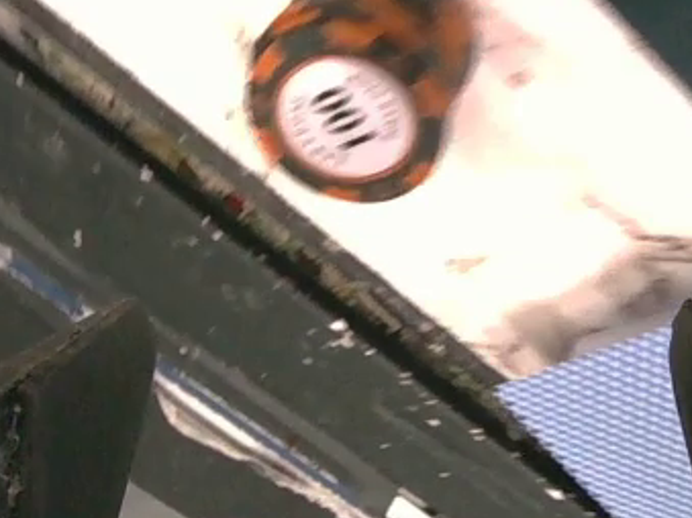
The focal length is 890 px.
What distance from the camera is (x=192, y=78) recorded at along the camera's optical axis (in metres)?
0.22

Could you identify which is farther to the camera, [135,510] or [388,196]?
[135,510]

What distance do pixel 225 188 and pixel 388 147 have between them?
3.32 inches

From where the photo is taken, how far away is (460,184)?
0.714ft

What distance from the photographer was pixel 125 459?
0.14 m

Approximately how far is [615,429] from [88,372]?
0.15 m

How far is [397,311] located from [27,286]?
115 mm

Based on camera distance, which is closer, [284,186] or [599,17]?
[599,17]

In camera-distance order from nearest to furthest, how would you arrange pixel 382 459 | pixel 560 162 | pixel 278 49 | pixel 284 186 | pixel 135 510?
pixel 278 49, pixel 560 162, pixel 284 186, pixel 382 459, pixel 135 510

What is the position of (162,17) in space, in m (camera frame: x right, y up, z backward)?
(-0.043, 0.057, -0.211)

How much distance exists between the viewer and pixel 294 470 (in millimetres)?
308

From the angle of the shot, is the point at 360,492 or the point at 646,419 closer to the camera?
the point at 646,419

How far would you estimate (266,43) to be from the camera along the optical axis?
169 millimetres

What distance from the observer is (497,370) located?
0.841 ft

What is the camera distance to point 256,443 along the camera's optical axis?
30.5 cm

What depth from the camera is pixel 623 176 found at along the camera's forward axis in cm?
20.3

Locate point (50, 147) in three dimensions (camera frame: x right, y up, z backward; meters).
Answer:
(-0.079, 0.031, -0.249)

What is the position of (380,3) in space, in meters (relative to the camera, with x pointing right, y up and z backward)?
(0.007, 0.048, -0.165)

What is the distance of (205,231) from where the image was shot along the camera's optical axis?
253mm

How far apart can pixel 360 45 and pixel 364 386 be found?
0.14 meters

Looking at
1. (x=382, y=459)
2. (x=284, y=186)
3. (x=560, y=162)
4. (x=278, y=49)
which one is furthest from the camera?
(x=382, y=459)

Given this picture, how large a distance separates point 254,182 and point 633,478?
130mm

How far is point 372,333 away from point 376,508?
8.3 centimetres
